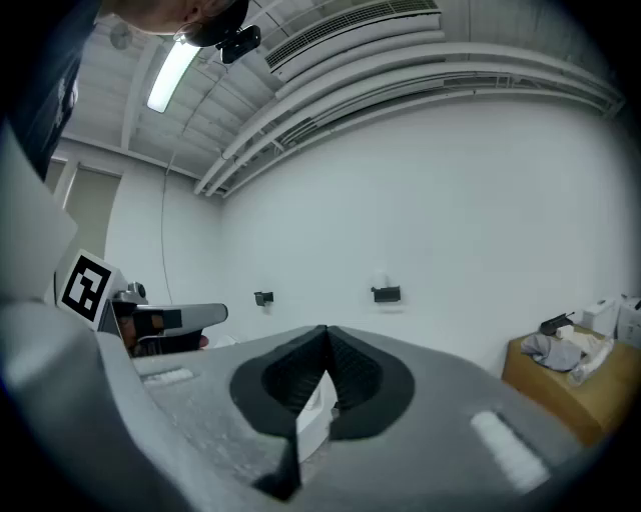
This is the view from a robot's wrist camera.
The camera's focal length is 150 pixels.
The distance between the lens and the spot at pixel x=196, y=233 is 1.8 m.
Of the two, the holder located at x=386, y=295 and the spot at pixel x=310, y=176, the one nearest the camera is the holder located at x=386, y=295.
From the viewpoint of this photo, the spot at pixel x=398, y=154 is 1.0 m away.
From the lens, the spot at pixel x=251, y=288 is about 1.6 m away.
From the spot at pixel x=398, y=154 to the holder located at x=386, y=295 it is 1.0 m.
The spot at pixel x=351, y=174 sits 1.2 m from the camera.
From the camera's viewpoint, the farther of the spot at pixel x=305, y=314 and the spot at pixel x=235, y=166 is the spot at pixel x=235, y=166.
